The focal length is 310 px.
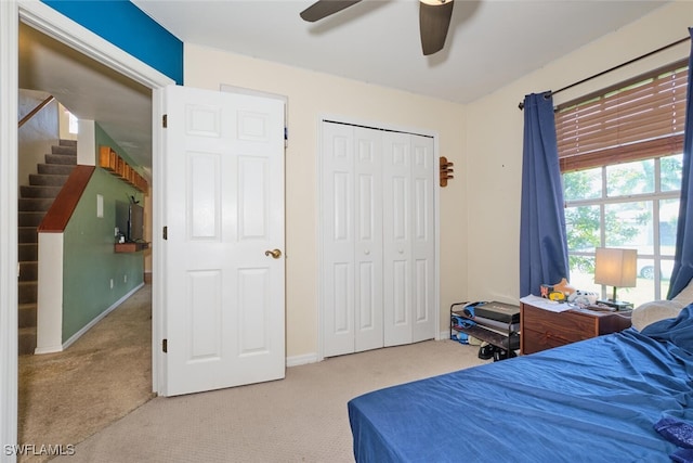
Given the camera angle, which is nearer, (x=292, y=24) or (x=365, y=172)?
(x=292, y=24)

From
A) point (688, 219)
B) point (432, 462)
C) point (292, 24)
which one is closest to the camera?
point (432, 462)

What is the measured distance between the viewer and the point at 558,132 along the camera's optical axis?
8.45ft

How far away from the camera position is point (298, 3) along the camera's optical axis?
6.46ft

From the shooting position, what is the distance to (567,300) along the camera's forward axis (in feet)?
7.36

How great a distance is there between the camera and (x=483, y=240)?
329 cm

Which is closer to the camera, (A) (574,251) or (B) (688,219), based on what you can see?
(B) (688,219)

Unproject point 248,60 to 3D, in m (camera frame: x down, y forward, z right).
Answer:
(-1.40, 2.54, -0.80)

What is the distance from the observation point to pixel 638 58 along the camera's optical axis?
2.04 metres

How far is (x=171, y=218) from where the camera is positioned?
2119 millimetres

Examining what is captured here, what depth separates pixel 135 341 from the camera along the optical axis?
3.20 metres

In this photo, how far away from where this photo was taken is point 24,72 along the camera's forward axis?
2.56 metres

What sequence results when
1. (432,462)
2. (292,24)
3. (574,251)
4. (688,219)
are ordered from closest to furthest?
1. (432,462)
2. (688,219)
3. (292,24)
4. (574,251)

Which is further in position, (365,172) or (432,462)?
(365,172)

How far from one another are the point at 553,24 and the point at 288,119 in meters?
2.06

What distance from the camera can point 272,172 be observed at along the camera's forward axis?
2.36 meters

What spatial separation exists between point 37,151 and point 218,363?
13.7 ft

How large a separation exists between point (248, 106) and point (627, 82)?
2670 mm

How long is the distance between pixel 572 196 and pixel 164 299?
3.26m

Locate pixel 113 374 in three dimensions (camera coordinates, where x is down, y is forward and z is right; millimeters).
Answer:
(1122, 2428, -1831)

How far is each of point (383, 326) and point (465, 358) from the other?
0.76 meters

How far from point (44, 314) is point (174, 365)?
5.98 feet

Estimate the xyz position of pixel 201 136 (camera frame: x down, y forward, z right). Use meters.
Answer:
(-0.67, 2.19, -1.02)
